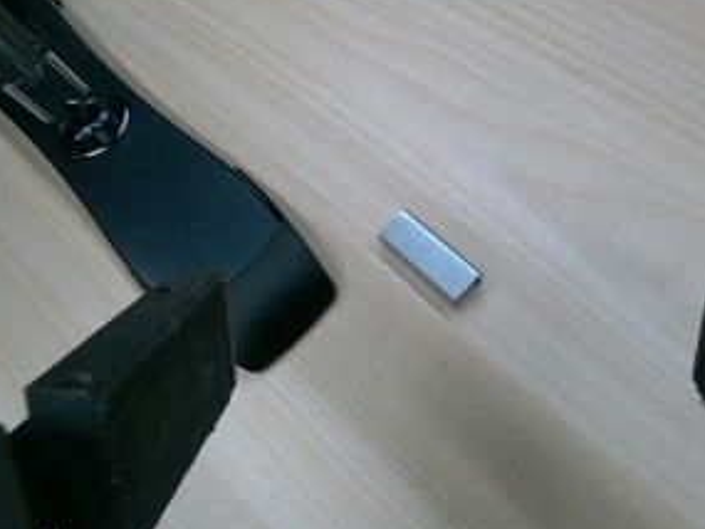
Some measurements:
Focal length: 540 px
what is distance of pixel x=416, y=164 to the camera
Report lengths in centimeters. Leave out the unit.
19.2
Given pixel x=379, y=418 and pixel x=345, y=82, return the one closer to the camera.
pixel x=379, y=418
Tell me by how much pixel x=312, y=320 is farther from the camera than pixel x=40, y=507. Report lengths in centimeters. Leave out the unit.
11.4
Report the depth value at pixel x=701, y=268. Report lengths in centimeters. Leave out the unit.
15.8
